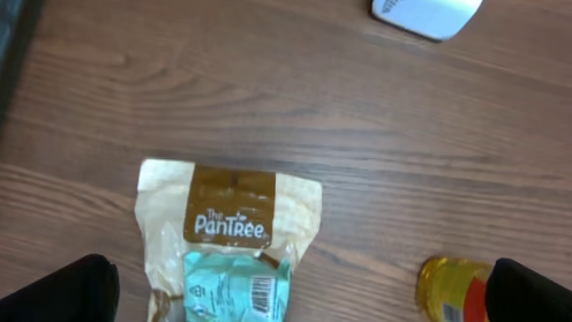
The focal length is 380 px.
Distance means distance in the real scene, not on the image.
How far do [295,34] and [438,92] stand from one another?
0.155 m

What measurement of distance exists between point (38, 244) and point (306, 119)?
0.256m

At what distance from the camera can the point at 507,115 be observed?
0.373m

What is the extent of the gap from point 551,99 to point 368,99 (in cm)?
19.8

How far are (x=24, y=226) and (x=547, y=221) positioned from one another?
0.481 m

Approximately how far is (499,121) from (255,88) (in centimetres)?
24.8

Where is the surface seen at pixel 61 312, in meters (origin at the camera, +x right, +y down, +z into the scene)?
(-0.045, 0.031, 0.078)

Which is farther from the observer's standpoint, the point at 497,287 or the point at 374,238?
the point at 374,238

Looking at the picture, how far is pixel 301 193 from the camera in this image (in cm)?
32.3

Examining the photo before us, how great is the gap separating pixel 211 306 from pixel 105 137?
0.178 metres

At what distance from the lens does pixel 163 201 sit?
321 mm

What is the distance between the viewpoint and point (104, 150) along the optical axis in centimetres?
33.8

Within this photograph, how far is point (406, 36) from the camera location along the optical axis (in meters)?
0.376

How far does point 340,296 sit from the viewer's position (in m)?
0.338

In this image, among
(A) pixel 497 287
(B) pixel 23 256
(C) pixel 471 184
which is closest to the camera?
(A) pixel 497 287

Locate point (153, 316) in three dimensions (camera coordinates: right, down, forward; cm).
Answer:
(-11.1, 13.1, 32.3)

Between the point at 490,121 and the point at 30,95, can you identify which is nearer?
the point at 30,95

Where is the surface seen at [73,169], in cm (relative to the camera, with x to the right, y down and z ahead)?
(-18.7, 0.7, 33.3)

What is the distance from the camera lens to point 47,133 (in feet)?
1.100

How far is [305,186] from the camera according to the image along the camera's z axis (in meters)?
0.328

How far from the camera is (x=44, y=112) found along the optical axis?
0.337m

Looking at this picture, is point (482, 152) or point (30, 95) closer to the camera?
point (30, 95)

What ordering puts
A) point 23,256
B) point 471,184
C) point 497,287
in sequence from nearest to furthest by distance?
point 497,287
point 23,256
point 471,184
